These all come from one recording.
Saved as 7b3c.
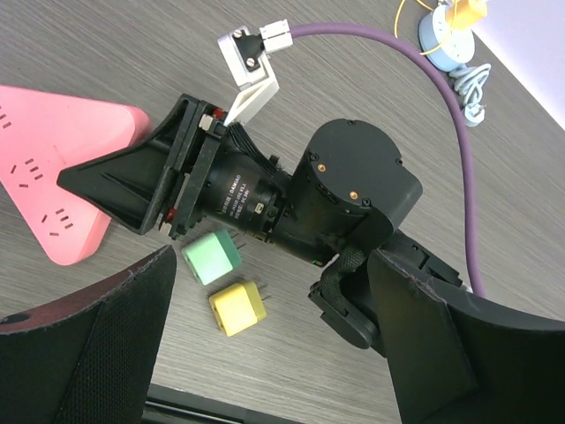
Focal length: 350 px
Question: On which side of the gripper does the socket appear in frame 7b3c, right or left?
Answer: Left.

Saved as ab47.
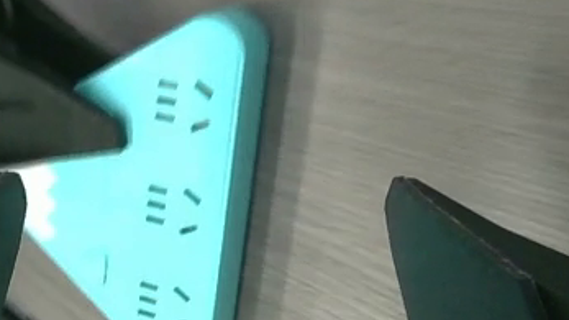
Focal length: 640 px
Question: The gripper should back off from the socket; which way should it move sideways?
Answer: Right.

